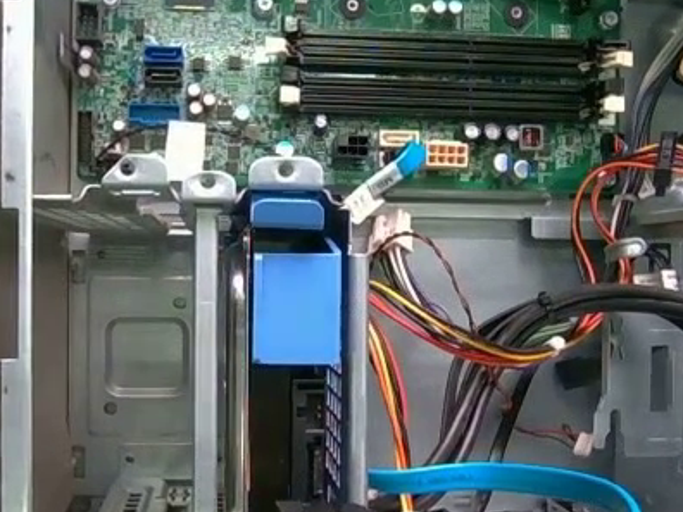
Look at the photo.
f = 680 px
Which one is less deep in the scene, pixel (x=544, y=161) or the disk at pixel (x=295, y=302)? Answer: The disk at pixel (x=295, y=302)
Which one is less deep in the scene, pixel (x=109, y=38) or pixel (x=26, y=59)? Answer: Pixel (x=26, y=59)
Which one is less deep in the scene, pixel (x=62, y=74) or pixel (x=304, y=238)? Answer: Pixel (x=304, y=238)
Find the distance between pixel (x=104, y=483) and the camera. Answer: 0.296 m
